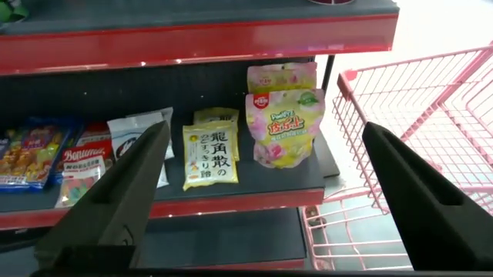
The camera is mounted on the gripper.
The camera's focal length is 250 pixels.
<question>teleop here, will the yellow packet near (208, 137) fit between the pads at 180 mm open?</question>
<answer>yes</answer>
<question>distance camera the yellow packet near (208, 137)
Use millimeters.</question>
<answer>roughly 670 mm</answer>
